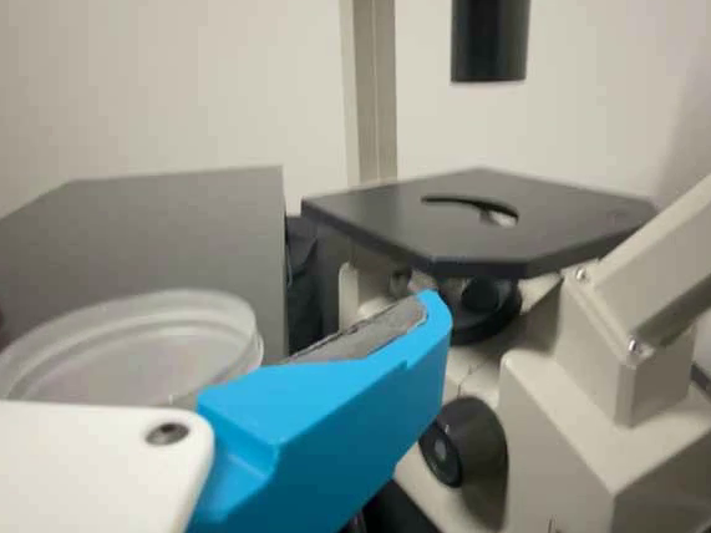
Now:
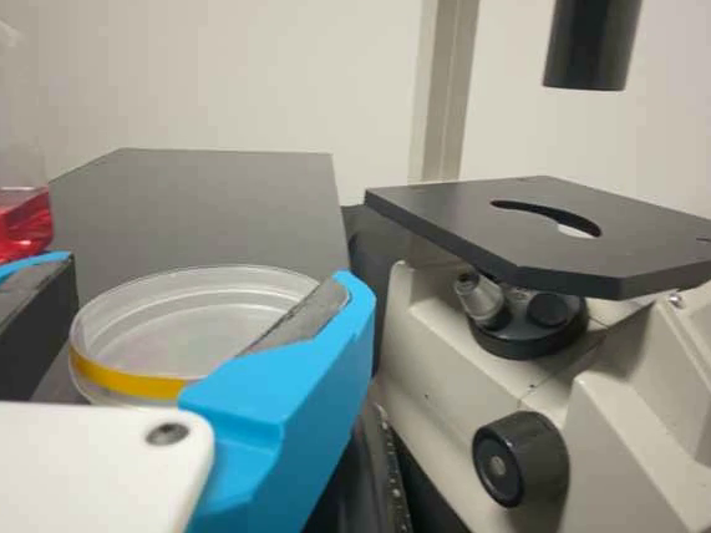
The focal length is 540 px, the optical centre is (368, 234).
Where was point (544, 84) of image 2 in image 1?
[453, 80]
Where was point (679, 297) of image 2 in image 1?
[584, 271]
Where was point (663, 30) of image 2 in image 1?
[582, 13]
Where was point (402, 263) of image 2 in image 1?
[347, 267]
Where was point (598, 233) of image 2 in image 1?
[516, 218]
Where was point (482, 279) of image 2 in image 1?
[415, 274]
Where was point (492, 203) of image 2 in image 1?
[422, 200]
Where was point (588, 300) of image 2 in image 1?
[519, 282]
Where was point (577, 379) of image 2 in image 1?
[503, 360]
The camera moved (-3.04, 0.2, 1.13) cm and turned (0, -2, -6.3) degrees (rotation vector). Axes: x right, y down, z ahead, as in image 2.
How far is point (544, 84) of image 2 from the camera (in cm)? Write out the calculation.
Same point in image 1: (453, 80)
Lens distortion: small
With the camera's turn undone = (453, 80) rotated by (0, 2, 6.3) degrees = (489, 90)
Parallax in x = 489 - 544 = -55 px
Pixels from centre = 489 - 368 = 121 px
Depth = (focal length * move right - pixels from centre * move ahead) / parallax = (540 * (-3.04) - 121 * 1.13) / (-55) = (-1641.6 - 136.73) / (-55) = -1778.33 / (-55) = 32.3 cm
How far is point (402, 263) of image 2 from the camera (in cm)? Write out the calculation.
Same point in image 1: (347, 267)
Lens distortion: small
With the camera's turn undone = (347, 267) rotated by (0, 2, 6.3) degrees = (362, 266)
Parallax in x = 362 - 402 = -40 px
Pixels from centre = 362 - 368 = -6 px
Depth = (focal length * move right - pixels from centre * move ahead) / parallax = (540 * (-3.04) - (-6) * 1.13) / (-40) = (-1641.6 - (-6.78)) / (-40) = -1634.82 / (-40) = 40.9 cm
